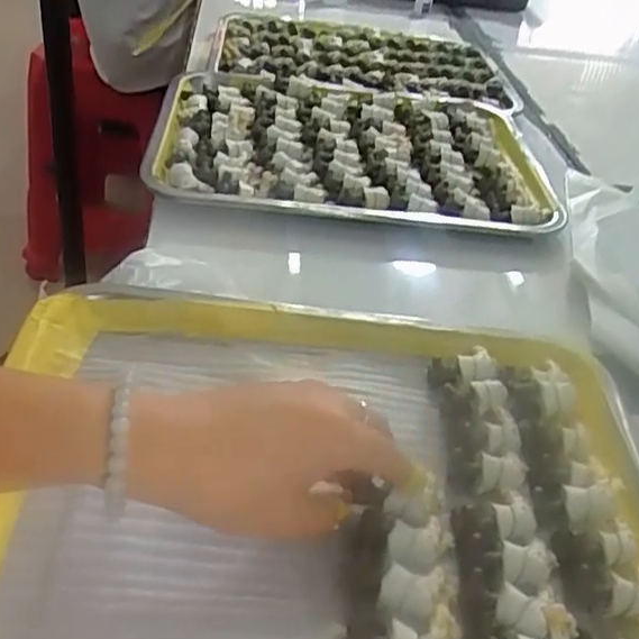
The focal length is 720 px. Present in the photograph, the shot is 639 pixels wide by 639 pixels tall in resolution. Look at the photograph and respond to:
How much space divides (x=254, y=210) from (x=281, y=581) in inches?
12.15

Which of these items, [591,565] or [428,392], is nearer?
[591,565]

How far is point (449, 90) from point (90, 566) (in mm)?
636

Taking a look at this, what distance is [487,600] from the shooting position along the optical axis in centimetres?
30.7

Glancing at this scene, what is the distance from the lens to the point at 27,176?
2.167m

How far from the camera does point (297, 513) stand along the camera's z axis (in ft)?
1.008

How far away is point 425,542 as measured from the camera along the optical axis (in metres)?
0.330

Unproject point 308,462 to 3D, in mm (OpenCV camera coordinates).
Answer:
(-5, 59, 298)

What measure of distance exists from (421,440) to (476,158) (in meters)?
0.345

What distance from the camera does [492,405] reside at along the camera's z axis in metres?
0.408

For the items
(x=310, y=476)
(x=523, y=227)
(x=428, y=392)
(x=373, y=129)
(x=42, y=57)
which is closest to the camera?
(x=310, y=476)

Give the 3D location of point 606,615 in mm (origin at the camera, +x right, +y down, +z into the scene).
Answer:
(129, 133, 324)

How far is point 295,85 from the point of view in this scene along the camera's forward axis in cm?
72.7

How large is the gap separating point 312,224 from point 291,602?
0.317m

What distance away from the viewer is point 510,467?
1.220 feet

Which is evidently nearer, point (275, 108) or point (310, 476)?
point (310, 476)

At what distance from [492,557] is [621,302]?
274 mm

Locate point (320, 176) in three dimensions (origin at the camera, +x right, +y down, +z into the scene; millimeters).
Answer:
(1, -123, 618)

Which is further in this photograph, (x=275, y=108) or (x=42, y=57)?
(x=42, y=57)

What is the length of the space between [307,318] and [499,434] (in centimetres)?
13.7

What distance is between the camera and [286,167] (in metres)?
0.605

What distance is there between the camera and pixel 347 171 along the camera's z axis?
599mm

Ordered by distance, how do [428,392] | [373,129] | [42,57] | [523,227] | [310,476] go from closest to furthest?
[310,476] < [428,392] < [523,227] < [373,129] < [42,57]
